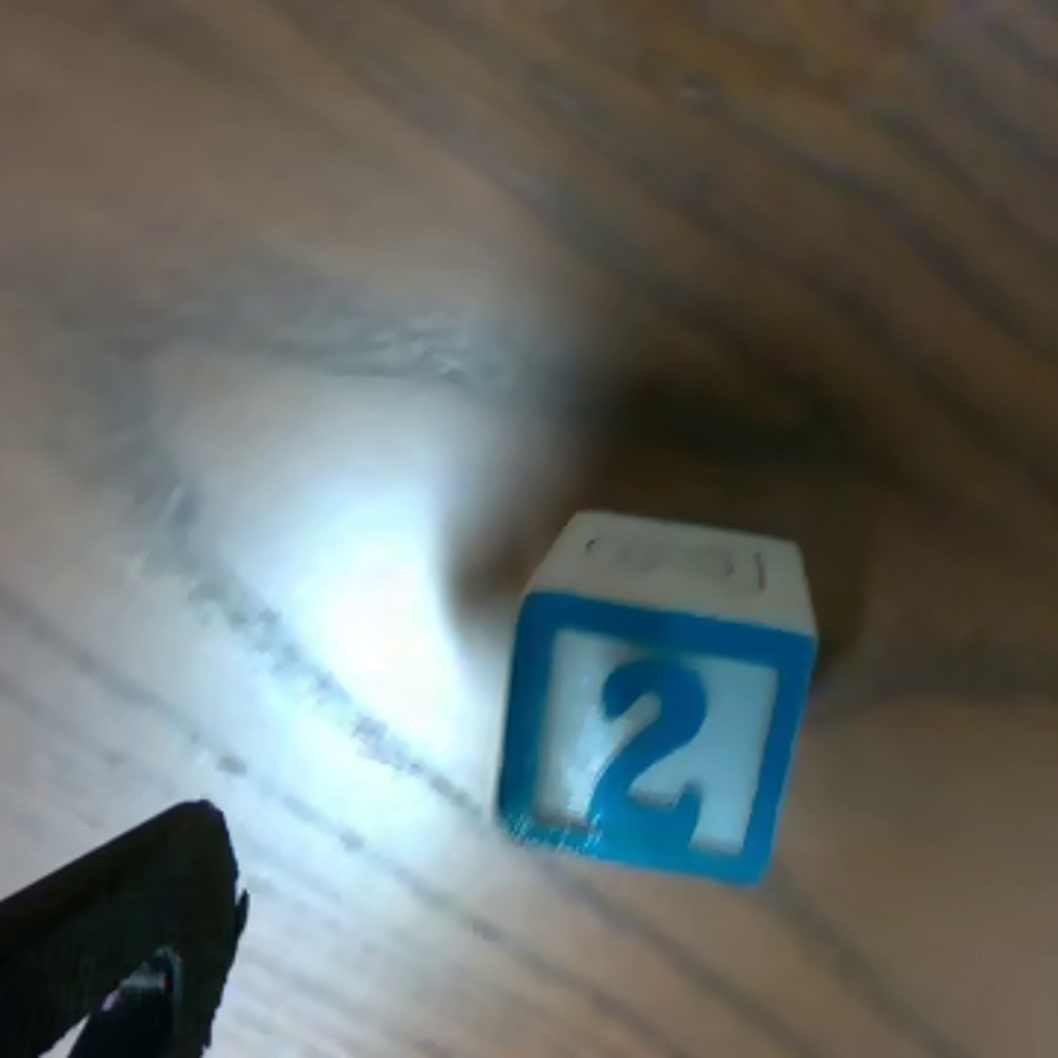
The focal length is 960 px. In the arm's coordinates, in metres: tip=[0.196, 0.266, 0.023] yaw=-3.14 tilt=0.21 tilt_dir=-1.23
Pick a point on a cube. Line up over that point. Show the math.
Cube: pixel (665, 612)
Where the gripper would land: (662, 848)
Gap right in the image ≈ 0.000 m
Gap up in the image ≈ 0.026 m
Image right, in the arm's axes = (cos(yaw), sin(yaw)) = (cos(-3.14), sin(-3.14)) = (-1.000, -0.002)
Image up, in the arm's axes = (-sin(yaw), cos(yaw)) = (0.002, -1.000)
Move = gap right · image right + gap up · image up = 0.000 · (-1.000, -0.002) + 0.026 · (0.002, -1.000) = (0.000, -0.026) m
Target = tip + move = (0.196, 0.266) + (0.000, -0.026) = (0.196, 0.240) m
Distance to move = √(0.000² + (-0.026)²) = 0.026 m
Lined up to begin with (within 0.02 m)? 0.026 ≥ 0.02, so no
